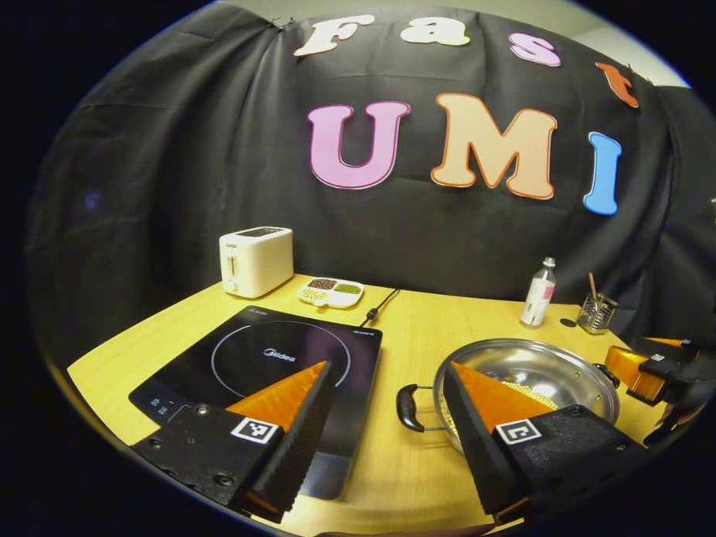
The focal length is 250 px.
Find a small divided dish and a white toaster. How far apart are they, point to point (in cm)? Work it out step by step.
Small divided dish: at (330, 292), depth ≈ 59.5 cm
White toaster: at (255, 260), depth ≈ 50.3 cm
Offset across the image ≈ 18.0 cm
Depth offset = 59.5 - 50.3 = 9.2 cm
Straight-line distance = sqrt(offset across the image^2 + depth offset^2) = sqrt(18.0^2 + 9.2^2) = 20.2 cm
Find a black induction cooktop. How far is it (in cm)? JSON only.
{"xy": [265, 358], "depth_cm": 27.8}
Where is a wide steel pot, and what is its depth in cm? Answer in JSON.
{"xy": [553, 366], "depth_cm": 27.7}
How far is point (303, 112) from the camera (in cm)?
59.1
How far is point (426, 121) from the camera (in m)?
0.538
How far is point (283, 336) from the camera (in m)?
0.338
